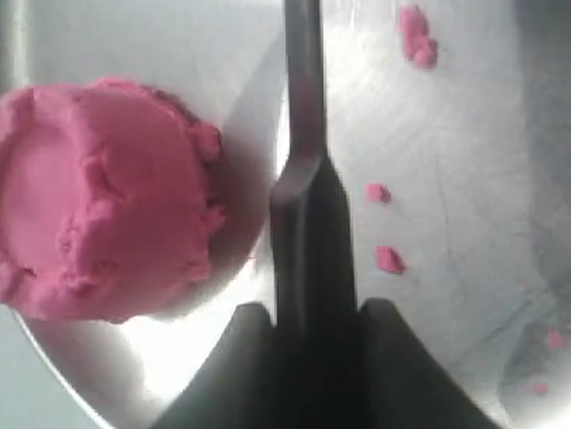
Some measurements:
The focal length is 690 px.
Measured from the camera, the closer of the surface at column 315, row 259 and the surface at column 383, row 31 is the surface at column 315, row 259.
The extra depth of the surface at column 45, row 365 over the surface at column 363, row 110 is 5.8 centimeters.
Between the surface at column 469, row 362 and the surface at column 47, row 341, the nearer to the camera turns out to be the surface at column 469, row 362.
The camera sees the surface at column 401, row 225 at a depth of 16.6 centimeters.
